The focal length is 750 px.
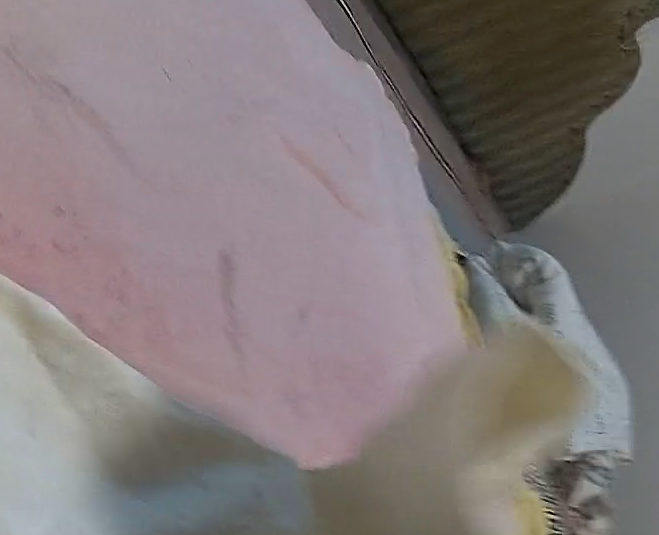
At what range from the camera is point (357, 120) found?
2.322 ft

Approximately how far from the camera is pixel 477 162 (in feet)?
6.863

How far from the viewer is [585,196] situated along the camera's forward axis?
7.521 ft

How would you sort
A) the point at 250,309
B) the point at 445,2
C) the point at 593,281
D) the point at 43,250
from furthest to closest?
the point at 593,281 → the point at 445,2 → the point at 250,309 → the point at 43,250

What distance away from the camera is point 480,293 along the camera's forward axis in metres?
1.063

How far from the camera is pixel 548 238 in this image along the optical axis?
92.14 inches

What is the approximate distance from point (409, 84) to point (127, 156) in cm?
149.8

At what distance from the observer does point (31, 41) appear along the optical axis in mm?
269

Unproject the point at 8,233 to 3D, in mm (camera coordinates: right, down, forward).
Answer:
(-100, -14, 216)

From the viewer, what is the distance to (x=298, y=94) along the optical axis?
22.29 inches

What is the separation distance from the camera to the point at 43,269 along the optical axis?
226mm

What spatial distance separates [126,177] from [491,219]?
1.957 m

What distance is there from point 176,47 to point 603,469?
3.233 feet

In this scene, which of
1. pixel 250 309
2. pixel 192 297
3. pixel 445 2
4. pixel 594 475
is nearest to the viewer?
pixel 192 297

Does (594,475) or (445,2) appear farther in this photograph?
(445,2)

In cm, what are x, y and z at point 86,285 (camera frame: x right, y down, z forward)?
(-8.2, 0.4, 24.3)

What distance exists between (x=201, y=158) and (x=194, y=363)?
0.417ft

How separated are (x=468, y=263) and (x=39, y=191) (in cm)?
91.1

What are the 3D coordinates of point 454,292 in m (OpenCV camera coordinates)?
(0.140, 0.027, 0.831)

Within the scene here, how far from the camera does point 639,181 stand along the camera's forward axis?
88.91 inches

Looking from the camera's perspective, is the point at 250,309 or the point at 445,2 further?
the point at 445,2

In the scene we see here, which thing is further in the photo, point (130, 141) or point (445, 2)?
point (445, 2)

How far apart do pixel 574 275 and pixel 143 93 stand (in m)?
2.075
